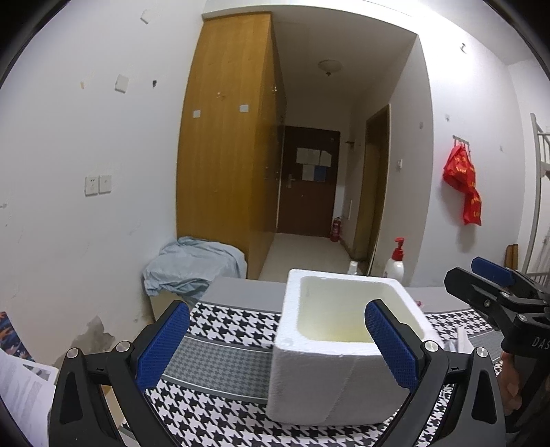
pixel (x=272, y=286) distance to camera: 0.604 m
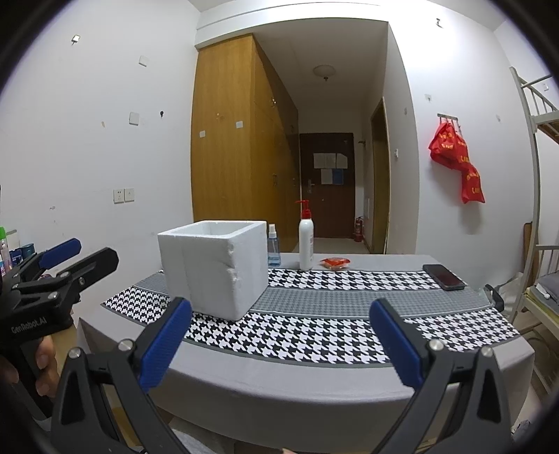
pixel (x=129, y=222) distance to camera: 1.145 m
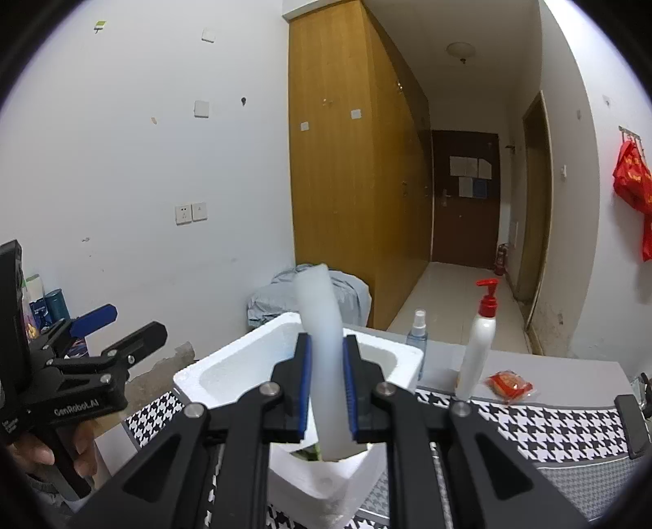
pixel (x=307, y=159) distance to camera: 1.484 m
